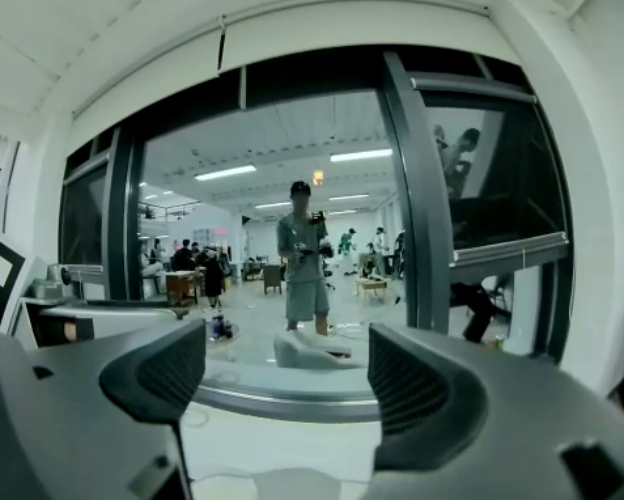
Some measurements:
The photo places the spot at pixel (446,327) at a depth of 642 millimeters.
In this image, the depth of the spot at pixel (445,278) is roughly 644 millimeters.
From the lens, the spot at pixel (308,405) is about 808 millimeters away.
The camera is separated from the spot at pixel (122,186) by 836 millimeters.
From where the picture was taken, the spot at pixel (455,208) is about 674 millimeters away.
Looking through the camera, the spot at pixel (314,89) is about 873 millimeters away.
